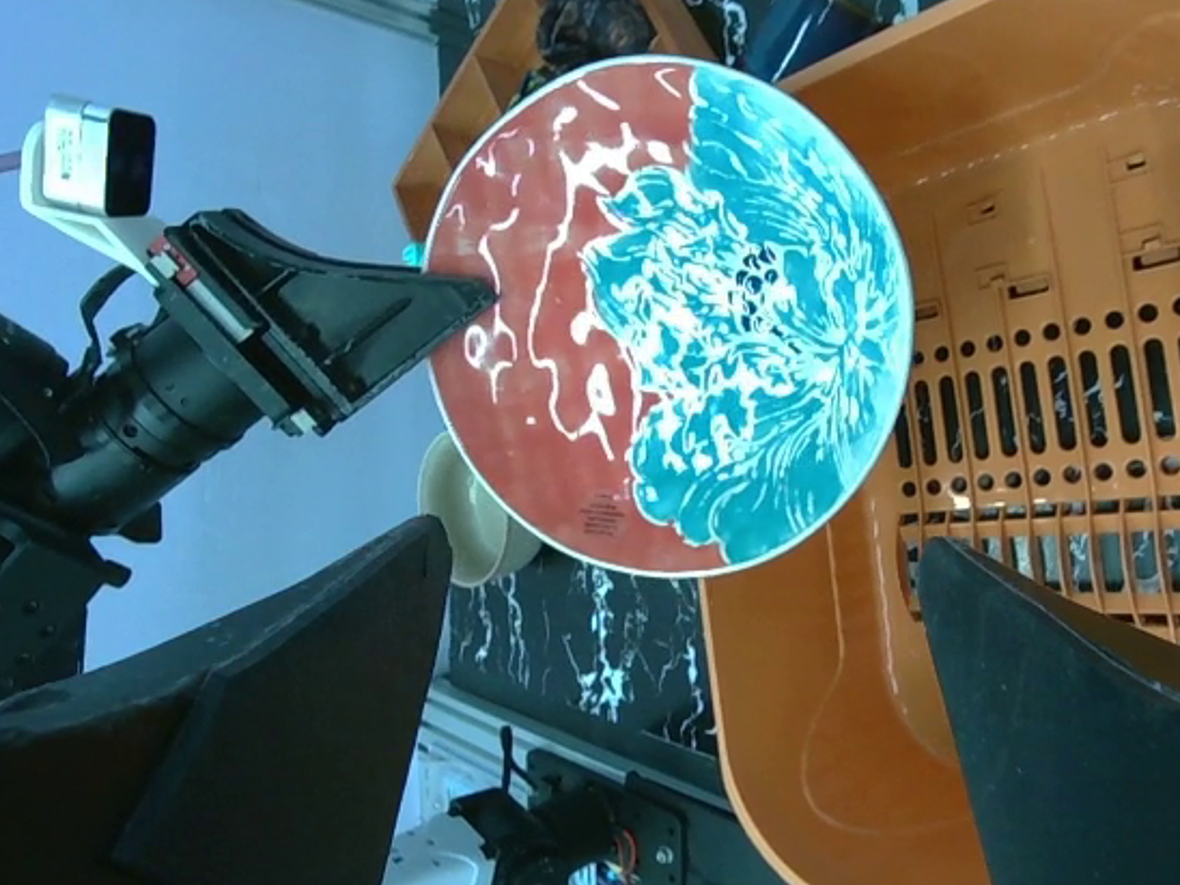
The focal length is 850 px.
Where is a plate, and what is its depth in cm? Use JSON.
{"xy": [672, 395], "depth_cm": 37.4}
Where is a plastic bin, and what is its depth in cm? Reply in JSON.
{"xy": [1090, 136], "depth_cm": 42.3}
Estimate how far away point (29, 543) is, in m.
0.329
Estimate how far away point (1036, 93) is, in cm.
38.4
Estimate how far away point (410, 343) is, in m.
0.370
